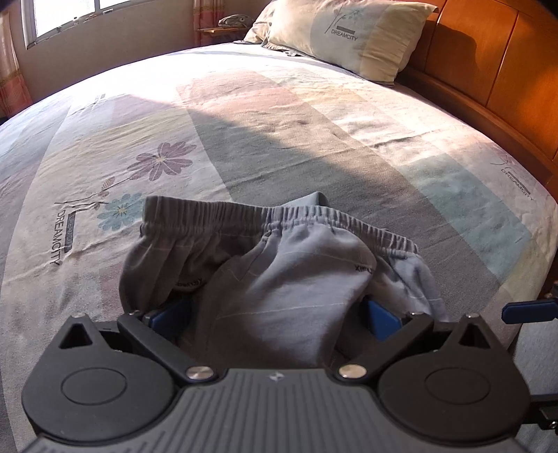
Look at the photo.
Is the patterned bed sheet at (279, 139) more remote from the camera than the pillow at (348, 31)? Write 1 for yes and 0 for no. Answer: 0
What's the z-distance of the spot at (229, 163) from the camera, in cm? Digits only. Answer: 34.7
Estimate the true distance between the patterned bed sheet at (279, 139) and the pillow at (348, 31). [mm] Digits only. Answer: 597
